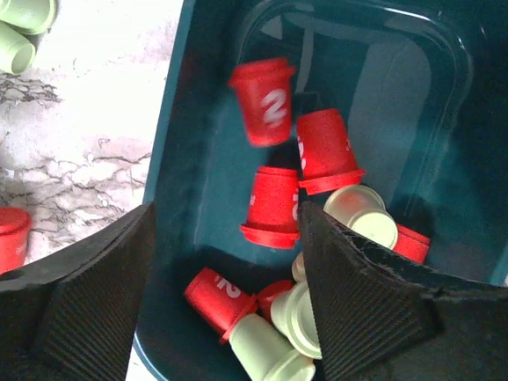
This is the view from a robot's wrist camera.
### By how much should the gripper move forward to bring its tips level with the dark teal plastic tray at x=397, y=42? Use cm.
9.9

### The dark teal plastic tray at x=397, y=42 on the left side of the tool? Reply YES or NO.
NO

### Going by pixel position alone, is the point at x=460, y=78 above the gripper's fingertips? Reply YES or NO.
YES

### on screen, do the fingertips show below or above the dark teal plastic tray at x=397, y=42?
below

